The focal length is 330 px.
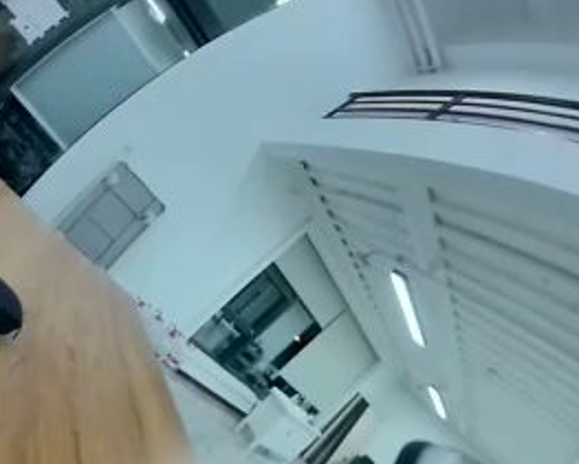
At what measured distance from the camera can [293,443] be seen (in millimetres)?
3579

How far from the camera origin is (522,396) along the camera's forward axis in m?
2.422

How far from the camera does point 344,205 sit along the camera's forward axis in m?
3.619

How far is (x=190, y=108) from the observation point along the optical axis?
322.1 centimetres

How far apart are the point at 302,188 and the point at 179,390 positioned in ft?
8.898

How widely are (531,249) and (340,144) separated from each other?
150.8cm

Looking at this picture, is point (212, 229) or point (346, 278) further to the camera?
point (346, 278)

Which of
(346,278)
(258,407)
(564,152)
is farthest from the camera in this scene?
(346,278)

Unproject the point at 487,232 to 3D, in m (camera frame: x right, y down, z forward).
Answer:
(1.295, -0.070, 2.053)

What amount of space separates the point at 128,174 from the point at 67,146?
2.424ft

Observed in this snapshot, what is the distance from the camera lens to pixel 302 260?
4501 mm

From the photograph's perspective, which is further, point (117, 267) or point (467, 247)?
point (117, 267)

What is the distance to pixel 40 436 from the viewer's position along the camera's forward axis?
255 millimetres

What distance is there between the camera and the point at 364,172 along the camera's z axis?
2482 millimetres

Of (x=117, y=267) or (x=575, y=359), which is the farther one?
(x=117, y=267)

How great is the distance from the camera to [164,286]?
3393mm

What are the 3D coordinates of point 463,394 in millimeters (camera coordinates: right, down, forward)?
(2209, 1912, 3457)

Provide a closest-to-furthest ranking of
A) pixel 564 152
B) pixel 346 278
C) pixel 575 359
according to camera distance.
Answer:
pixel 564 152, pixel 575 359, pixel 346 278

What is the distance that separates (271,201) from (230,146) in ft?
2.411

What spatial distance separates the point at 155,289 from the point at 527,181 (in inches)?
128.24

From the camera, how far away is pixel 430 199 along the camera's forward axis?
2.303 m

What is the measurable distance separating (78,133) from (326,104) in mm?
2500

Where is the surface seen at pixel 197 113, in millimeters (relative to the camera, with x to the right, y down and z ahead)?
(-856, -1142, 3255)
